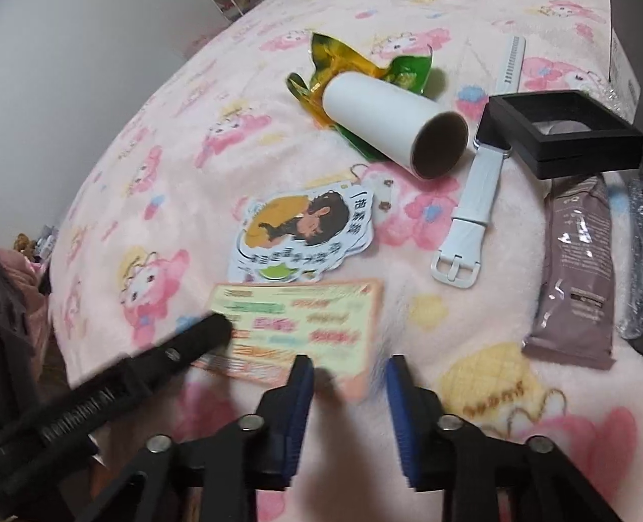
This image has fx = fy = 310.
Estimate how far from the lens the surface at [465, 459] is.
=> 5.7 cm
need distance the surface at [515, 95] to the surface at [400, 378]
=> 16.6 cm
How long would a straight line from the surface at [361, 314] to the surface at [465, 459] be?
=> 8.4 cm
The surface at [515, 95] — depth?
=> 13.6 cm
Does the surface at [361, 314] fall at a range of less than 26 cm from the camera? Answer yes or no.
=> Yes
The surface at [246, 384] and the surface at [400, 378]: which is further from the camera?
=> The surface at [246, 384]
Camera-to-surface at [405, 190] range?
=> 16.0 cm
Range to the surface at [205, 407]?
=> 14.9 cm
